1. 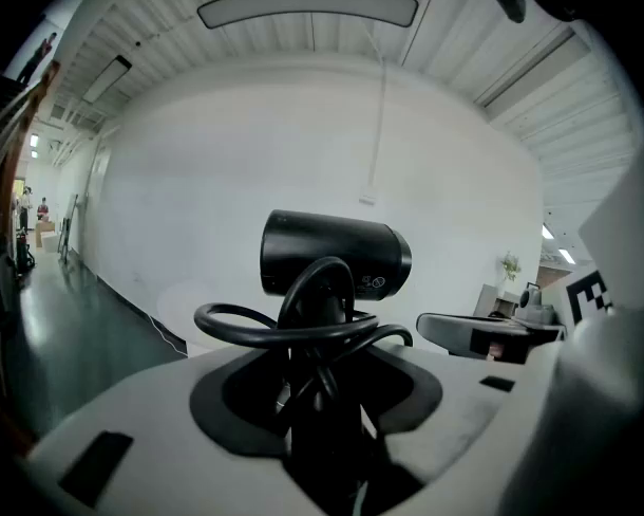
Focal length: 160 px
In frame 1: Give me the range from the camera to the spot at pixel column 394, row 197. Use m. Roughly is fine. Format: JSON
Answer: {"result_m": 0.83}
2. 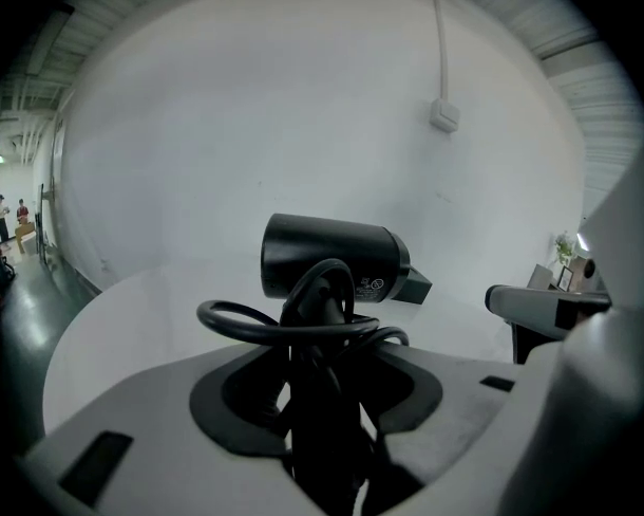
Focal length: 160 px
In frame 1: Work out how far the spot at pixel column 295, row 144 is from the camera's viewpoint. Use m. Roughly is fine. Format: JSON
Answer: {"result_m": 0.79}
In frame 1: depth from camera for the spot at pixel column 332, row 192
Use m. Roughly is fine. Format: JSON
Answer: {"result_m": 0.82}
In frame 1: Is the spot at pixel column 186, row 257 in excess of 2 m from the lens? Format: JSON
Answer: {"result": false}
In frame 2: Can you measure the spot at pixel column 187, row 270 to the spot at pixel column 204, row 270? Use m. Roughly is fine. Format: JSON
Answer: {"result_m": 0.06}
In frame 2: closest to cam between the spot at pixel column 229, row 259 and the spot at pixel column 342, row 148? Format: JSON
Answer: {"result": "spot at pixel column 342, row 148"}
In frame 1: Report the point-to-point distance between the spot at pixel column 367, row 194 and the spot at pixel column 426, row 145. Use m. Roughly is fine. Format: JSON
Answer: {"result_m": 0.56}
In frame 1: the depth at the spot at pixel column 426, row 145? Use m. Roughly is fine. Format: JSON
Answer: {"result_m": 0.79}
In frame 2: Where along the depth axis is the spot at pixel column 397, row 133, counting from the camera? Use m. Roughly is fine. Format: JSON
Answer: {"result_m": 0.37}
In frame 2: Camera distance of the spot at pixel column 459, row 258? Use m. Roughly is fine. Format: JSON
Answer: {"result_m": 0.51}
